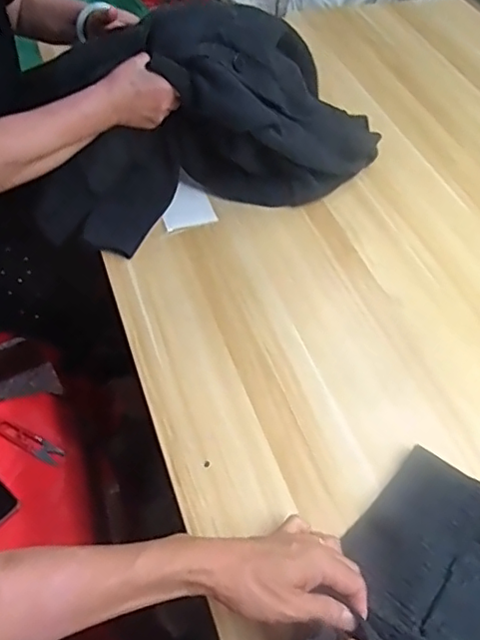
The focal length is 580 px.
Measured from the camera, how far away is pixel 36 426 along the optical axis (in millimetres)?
834

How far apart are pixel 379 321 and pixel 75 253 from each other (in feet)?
1.405

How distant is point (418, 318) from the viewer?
2.374ft

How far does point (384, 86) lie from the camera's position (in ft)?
3.478

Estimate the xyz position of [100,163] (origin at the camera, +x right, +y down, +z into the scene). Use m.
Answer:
(-0.180, -0.202, 0.739)

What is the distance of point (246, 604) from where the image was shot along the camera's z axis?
44.6 cm

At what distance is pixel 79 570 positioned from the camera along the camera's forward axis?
16.31 inches

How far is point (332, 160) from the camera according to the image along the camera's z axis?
0.846 meters

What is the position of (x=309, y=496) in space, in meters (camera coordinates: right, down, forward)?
(0.071, 0.178, 0.585)

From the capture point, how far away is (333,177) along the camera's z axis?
85.4 centimetres

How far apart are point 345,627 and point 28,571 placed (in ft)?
0.819

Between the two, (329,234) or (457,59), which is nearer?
(329,234)

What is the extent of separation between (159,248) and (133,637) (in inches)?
17.91

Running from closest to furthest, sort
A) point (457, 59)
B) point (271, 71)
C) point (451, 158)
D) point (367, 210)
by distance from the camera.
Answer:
point (271, 71) < point (367, 210) < point (451, 158) < point (457, 59)

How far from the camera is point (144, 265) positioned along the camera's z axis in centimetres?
74.0

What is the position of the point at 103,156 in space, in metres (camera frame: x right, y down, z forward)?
(-0.176, -0.211, 0.739)

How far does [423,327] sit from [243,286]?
0.230 m

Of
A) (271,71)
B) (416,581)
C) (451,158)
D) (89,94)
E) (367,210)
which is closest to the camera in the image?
(416,581)

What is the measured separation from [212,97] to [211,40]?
0.076 meters

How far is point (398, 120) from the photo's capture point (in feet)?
3.295

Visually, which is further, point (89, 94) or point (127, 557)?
point (89, 94)

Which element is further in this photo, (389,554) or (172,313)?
(172,313)

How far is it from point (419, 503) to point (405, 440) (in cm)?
7.2
